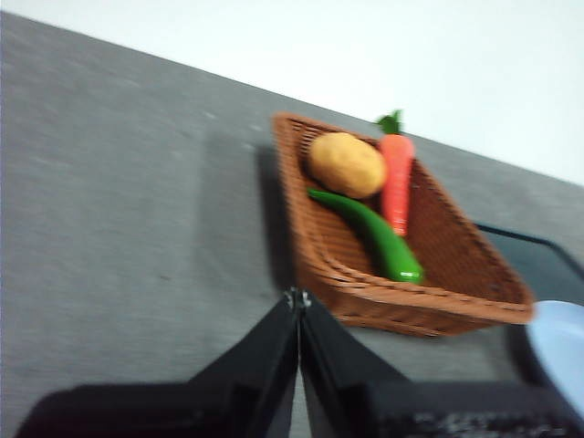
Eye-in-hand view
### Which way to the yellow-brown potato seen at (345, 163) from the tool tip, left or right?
Right

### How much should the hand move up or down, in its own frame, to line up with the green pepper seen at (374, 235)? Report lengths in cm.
Down 7.5 cm

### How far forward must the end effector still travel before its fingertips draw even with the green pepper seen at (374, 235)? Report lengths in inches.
9.3 in

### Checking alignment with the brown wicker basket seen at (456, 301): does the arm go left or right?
Right

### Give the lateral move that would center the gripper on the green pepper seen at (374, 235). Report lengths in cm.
Right 6.9 cm

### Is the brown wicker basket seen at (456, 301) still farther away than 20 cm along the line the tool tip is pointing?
No

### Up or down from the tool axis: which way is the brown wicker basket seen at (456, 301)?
Down

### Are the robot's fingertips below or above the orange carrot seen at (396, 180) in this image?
Below

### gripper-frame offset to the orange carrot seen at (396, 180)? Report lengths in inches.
Right 4.3 in, then down 1.9 in, then forward 13.0 in

